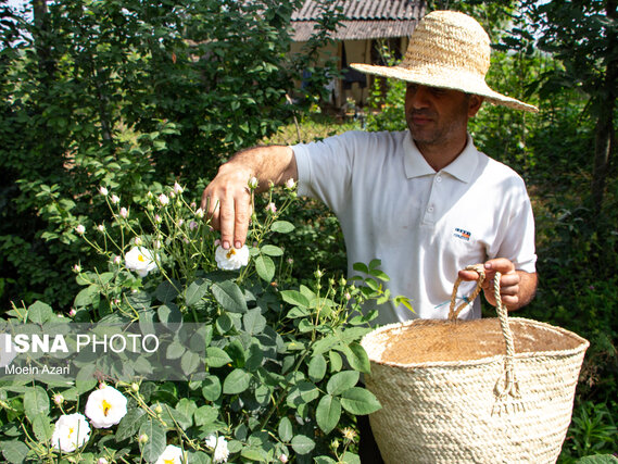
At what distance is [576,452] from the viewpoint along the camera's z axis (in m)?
2.57

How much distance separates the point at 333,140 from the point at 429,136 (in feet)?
1.12

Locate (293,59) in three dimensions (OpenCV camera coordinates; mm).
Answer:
(-95, -1070, 3118)

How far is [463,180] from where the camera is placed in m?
1.80

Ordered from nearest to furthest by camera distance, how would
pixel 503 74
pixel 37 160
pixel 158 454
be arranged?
1. pixel 158 454
2. pixel 37 160
3. pixel 503 74

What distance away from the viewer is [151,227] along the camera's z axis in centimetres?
272

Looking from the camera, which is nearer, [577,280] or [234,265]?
[234,265]

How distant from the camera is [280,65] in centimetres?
302

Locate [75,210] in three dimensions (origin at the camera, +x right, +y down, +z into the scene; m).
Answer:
(-1.31, -0.12, 2.81)

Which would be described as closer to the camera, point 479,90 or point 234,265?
point 234,265

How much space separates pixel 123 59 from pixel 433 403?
2342 millimetres

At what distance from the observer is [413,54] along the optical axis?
182 cm

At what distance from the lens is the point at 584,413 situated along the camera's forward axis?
2.64 m

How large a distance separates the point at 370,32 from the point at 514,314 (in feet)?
31.8

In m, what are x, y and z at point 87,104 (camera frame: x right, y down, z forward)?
(-1.22, -0.70, 2.76)

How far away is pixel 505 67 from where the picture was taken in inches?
214

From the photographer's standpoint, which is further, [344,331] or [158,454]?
[344,331]

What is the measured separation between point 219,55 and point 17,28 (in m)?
1.38

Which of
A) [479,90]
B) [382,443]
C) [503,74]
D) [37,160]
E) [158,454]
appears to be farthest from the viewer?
[503,74]

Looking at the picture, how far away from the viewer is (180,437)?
0.93m

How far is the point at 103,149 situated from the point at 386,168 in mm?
1586

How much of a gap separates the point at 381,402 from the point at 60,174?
245 centimetres

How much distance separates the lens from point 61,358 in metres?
1.05
